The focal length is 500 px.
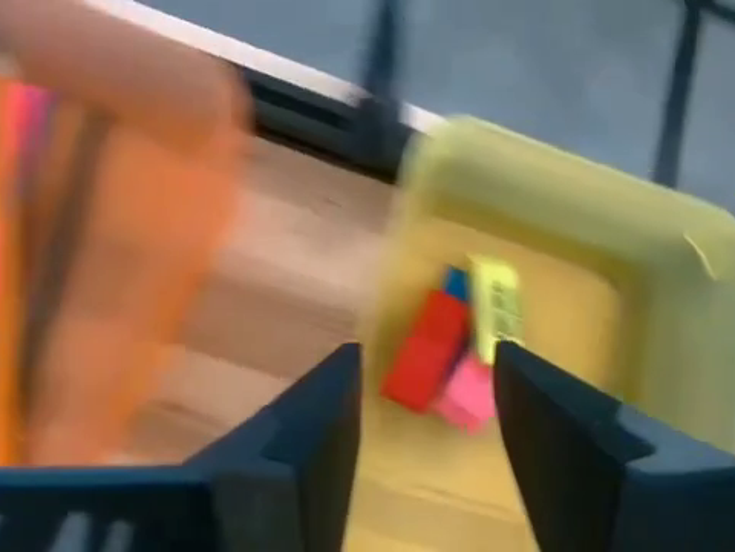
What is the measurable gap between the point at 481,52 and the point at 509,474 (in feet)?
4.037

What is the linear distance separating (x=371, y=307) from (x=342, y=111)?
3.37 inches

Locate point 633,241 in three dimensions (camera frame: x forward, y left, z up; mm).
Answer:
(205, -112, 15)

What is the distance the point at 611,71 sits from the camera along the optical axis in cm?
128.5

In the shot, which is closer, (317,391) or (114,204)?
(317,391)

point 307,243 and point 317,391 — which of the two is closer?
point 317,391

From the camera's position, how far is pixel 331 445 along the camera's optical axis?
7.2cm

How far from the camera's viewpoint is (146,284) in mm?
208

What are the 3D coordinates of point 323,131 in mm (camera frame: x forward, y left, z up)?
(216, 19, 63)

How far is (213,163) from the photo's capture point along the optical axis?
0.224 m

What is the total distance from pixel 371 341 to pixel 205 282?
2.90 inches

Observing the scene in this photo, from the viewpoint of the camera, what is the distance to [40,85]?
0.718ft

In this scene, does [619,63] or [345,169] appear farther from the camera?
[619,63]

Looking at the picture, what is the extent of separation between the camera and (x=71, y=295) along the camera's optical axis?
203 millimetres

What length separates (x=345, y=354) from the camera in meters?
0.096

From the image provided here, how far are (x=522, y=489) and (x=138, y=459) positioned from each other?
0.158 meters

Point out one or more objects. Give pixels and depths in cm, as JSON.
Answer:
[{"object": "erasers", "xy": [454, 345], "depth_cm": 19.8}]

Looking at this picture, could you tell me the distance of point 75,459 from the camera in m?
0.189
